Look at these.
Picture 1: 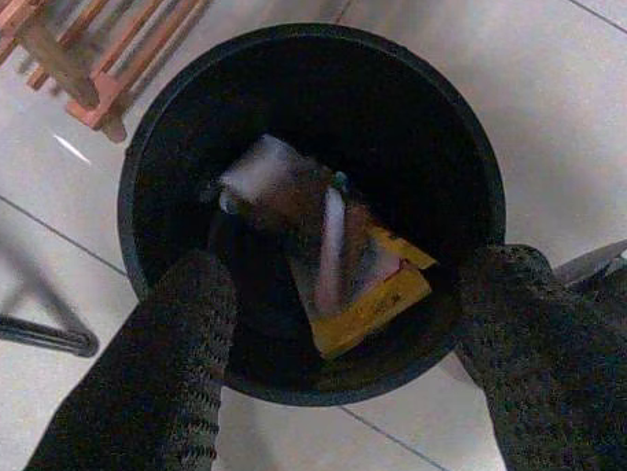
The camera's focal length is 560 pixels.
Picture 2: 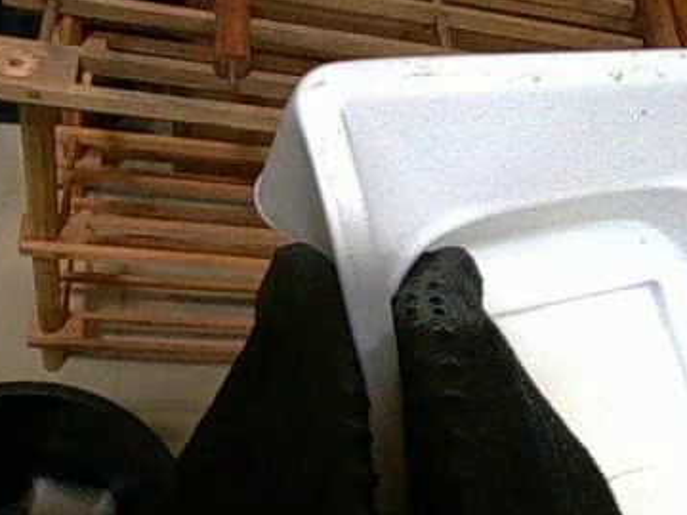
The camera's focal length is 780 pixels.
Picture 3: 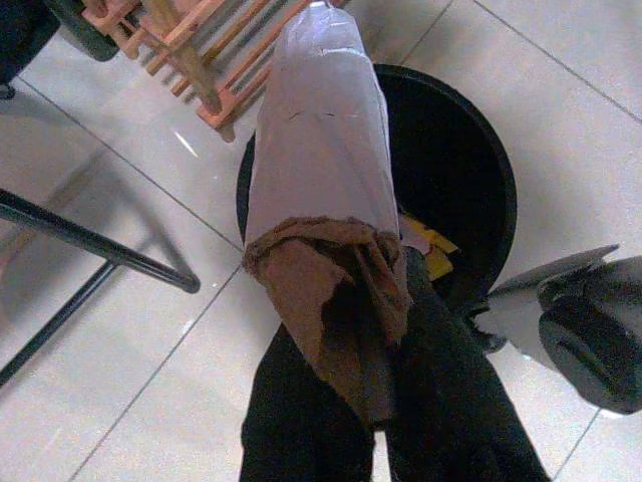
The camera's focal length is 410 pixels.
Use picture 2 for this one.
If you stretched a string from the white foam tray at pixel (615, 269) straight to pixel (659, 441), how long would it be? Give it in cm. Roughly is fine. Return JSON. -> {"estimate_cm": 3}
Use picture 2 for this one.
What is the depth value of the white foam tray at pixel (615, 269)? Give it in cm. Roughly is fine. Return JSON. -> {"estimate_cm": 13}
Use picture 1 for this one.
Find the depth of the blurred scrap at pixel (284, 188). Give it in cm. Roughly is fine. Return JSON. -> {"estimate_cm": 55}
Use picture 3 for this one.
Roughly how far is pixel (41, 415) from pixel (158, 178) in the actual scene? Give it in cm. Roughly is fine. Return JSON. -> {"estimate_cm": 38}
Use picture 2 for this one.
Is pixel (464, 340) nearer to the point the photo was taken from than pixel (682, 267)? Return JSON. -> {"estimate": true}
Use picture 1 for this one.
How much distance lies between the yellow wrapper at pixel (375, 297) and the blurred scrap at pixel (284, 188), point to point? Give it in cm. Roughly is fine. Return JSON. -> {"estimate_cm": 15}
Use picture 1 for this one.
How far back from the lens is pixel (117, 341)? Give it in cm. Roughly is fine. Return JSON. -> {"estimate_cm": 7}
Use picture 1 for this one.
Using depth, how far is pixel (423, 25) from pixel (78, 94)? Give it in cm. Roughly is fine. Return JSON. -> {"estimate_cm": 40}
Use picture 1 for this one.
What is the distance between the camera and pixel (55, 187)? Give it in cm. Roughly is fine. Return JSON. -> {"estimate_cm": 62}
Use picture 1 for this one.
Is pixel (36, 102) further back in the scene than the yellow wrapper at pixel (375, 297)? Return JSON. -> {"estimate": true}
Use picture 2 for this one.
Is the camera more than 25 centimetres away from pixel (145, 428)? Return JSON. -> {"estimate": true}
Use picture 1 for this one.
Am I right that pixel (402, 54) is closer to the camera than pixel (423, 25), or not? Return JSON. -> {"estimate": true}
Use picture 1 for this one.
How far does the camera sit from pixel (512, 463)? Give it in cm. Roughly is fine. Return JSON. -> {"estimate_cm": 8}
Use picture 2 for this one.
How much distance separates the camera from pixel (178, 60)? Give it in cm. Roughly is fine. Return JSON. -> {"estimate_cm": 46}
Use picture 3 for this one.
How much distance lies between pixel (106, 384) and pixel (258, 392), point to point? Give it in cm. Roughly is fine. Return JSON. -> {"estimate_cm": 64}
